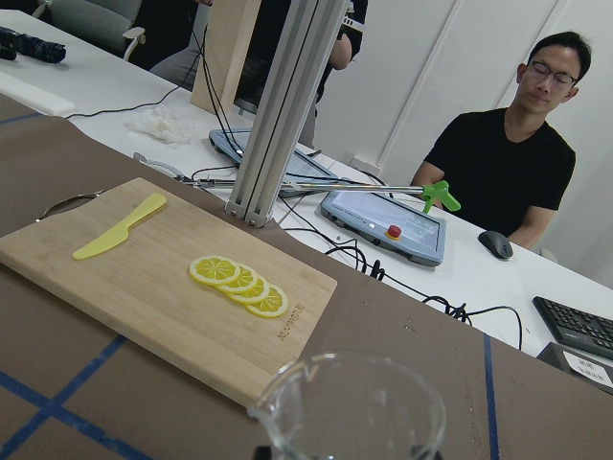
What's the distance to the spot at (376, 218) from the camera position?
1040 millimetres
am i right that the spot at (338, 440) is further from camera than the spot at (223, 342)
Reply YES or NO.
NO
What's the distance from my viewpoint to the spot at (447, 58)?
2253 millimetres
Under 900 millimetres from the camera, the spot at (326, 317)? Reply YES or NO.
YES
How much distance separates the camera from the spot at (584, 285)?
1222 millimetres
